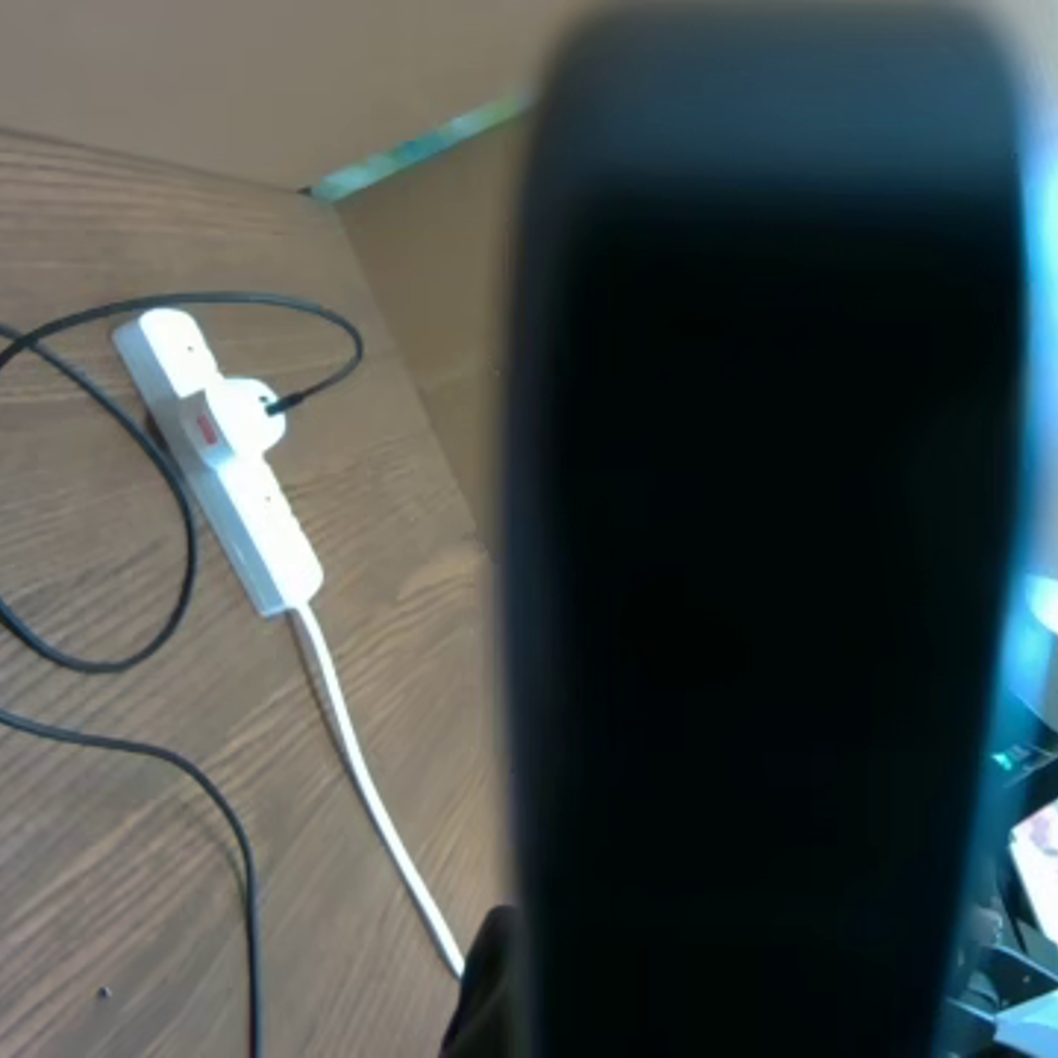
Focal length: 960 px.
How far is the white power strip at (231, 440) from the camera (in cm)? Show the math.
Real span ~ 20.6 cm
Endpoints: (160, 311), (314, 592)
Span in the image = sqrt((314 - 160)**2 + (592 - 311)**2) = 320 px
Distance = focal length * real span / span in the image = 960 * 20.6 / 320 = 61.8 cm
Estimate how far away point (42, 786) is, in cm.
43.2
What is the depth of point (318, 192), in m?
0.97
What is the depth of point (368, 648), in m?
0.75
